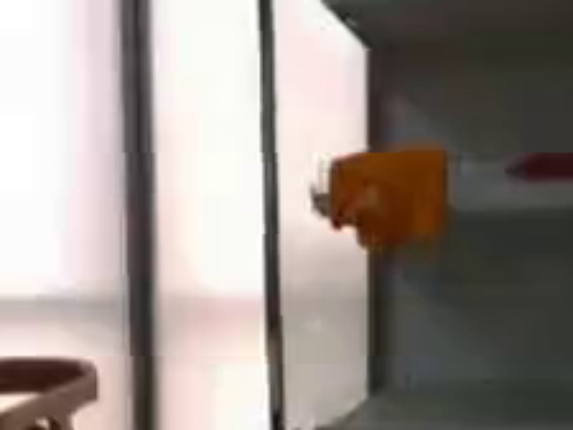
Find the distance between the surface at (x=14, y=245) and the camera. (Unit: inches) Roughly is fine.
93 inches.

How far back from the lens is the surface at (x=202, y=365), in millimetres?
2099 millimetres.

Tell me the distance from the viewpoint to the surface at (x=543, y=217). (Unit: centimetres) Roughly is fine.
153 centimetres.

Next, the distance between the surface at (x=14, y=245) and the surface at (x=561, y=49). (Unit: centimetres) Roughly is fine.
150 centimetres.

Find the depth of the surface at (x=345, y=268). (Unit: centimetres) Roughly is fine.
152 centimetres.

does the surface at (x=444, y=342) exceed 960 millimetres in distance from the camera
Yes.

